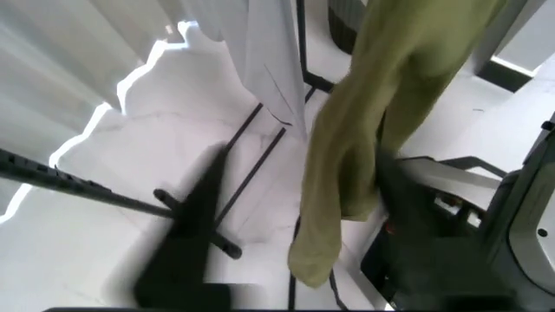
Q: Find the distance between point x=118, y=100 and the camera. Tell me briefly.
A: The z-distance from the camera to point x=118, y=100 is 1240 mm.
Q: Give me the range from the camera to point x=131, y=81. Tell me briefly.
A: In this image, the depth of point x=131, y=81 is roughly 1286 mm.
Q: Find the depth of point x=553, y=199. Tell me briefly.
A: Point x=553, y=199 has a depth from the camera of 273 mm.
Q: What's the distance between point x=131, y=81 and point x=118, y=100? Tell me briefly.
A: The distance separating point x=131, y=81 and point x=118, y=100 is roughly 116 mm.
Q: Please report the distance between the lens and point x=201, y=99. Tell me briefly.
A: From the lens, point x=201, y=99 is about 1222 mm away.
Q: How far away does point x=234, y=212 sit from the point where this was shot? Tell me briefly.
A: In this image, the depth of point x=234, y=212 is roughly 1036 mm.
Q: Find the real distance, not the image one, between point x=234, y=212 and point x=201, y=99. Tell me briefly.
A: The distance of point x=234, y=212 from point x=201, y=99 is about 521 mm.
